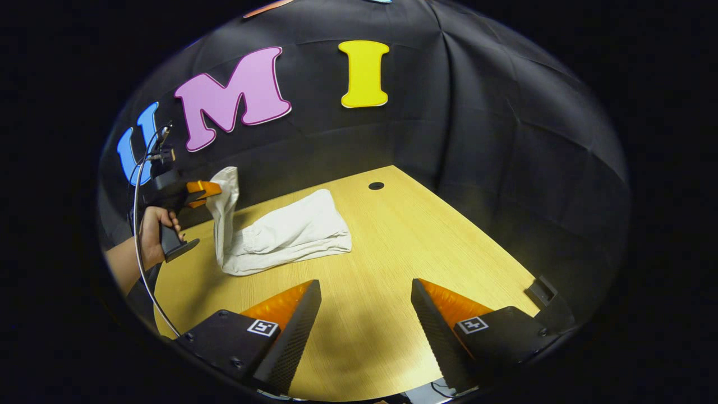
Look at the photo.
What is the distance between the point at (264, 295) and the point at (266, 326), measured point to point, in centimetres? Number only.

32.6

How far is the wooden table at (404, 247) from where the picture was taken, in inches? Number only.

14.8

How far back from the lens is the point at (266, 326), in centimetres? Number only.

6.3

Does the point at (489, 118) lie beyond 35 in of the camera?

no

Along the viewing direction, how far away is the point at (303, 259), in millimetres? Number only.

391

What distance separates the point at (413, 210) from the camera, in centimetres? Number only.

48.1

